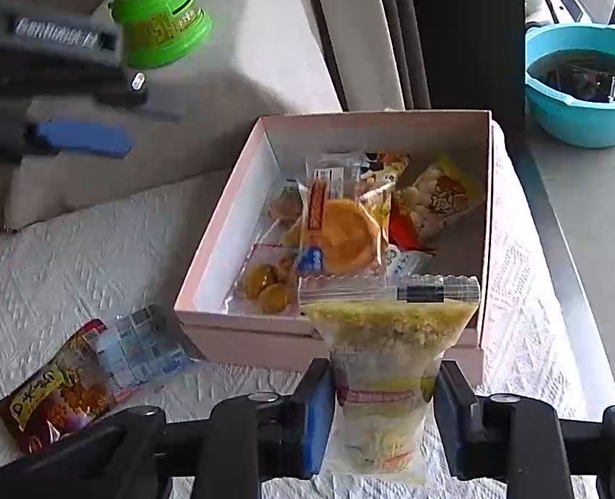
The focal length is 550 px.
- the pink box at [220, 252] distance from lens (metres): 0.418
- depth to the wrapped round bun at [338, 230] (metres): 0.381
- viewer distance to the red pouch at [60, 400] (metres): 0.405
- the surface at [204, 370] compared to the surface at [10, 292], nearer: surface at [204, 370]
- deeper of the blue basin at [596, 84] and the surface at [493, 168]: blue basin at [596, 84]
